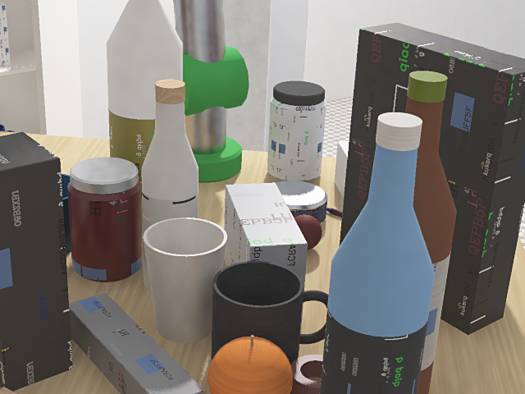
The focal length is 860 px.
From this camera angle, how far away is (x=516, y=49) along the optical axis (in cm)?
537.0

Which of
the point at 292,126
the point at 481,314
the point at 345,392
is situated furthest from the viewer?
the point at 292,126

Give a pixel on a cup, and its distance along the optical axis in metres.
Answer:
(184, 275), 0.811 metres

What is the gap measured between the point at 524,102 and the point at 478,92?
0.141ft

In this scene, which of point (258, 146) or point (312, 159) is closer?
point (312, 159)

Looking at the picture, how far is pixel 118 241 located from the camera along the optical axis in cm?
93.1

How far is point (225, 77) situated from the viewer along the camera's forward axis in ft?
3.859

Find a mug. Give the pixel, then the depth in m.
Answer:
(262,319), 0.770 m

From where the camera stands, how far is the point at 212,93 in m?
1.170

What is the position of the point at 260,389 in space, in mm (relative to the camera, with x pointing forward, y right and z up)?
(714, -2, -161)

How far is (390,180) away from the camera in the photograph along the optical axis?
587 mm

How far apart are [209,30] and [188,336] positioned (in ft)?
1.560

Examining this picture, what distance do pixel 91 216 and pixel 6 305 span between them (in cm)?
19.6

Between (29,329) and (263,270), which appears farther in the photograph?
(263,270)

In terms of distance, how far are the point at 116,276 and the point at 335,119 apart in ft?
11.023

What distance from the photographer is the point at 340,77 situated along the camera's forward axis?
448.0cm

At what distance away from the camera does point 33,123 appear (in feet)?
7.936

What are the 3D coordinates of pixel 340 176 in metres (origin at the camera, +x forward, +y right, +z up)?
(1.196, 0.110, 0.029)

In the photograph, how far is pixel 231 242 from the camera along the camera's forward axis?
0.953m
